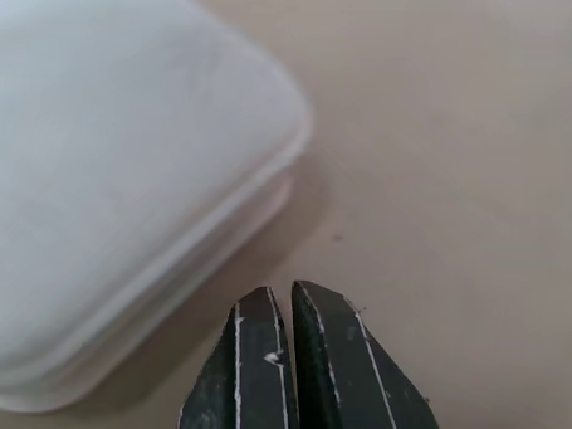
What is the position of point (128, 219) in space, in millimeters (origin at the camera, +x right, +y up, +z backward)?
(-26, -1, -79)

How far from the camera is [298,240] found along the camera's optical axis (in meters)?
0.102

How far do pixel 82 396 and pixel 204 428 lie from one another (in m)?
0.038

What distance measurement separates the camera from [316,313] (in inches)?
2.86

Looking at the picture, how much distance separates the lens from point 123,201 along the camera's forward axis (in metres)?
0.080

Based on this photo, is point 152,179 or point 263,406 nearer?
point 263,406

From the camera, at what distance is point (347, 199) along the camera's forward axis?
0.107 metres

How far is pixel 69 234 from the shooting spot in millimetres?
75

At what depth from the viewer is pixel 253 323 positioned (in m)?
0.067

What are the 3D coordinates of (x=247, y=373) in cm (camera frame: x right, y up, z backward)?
(-0.5, -1.9, -5.9)

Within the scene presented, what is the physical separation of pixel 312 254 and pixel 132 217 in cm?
3.7

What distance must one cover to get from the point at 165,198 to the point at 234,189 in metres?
0.014

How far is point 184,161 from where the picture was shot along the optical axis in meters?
0.088

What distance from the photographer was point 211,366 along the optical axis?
0.064 metres

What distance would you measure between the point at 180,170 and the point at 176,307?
2.9cm

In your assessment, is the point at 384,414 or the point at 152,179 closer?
the point at 384,414

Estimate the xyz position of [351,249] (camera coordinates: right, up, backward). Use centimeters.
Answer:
(1.3, -0.7, -10.4)

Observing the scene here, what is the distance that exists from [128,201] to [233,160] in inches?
0.84

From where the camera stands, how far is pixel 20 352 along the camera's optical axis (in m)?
0.065
